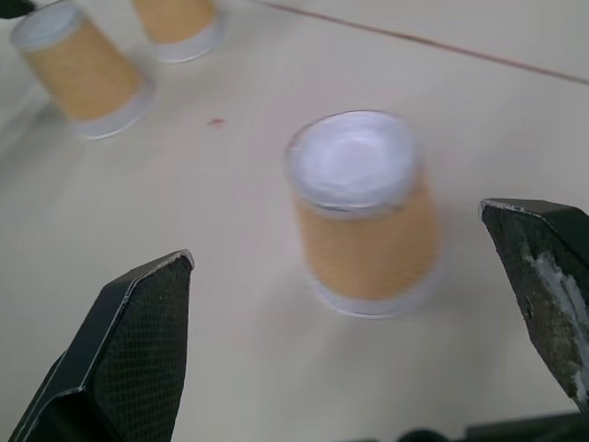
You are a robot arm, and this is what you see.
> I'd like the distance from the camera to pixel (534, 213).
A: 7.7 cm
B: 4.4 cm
A
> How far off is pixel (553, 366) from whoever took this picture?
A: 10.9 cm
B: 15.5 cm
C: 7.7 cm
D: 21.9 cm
C
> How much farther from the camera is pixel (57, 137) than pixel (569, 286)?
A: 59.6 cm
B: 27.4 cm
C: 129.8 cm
B
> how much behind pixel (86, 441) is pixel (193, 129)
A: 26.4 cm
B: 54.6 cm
A
